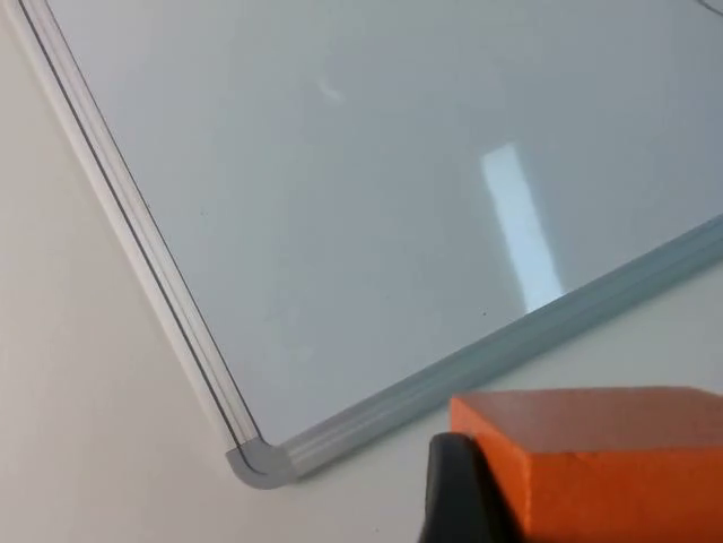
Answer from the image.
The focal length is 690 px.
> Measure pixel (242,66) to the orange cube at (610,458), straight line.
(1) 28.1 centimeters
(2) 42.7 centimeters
1
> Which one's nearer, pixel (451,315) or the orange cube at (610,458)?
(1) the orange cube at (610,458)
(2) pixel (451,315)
1
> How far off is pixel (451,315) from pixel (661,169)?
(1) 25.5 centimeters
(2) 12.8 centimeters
2
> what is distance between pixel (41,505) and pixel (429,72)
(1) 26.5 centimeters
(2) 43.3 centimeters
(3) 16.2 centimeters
1
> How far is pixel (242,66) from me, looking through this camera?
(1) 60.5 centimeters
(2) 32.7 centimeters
2
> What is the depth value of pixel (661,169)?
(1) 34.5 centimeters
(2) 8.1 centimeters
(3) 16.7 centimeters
1
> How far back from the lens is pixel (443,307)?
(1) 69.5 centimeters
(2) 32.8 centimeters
2
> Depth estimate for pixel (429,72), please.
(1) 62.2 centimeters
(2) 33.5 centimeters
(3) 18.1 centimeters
2
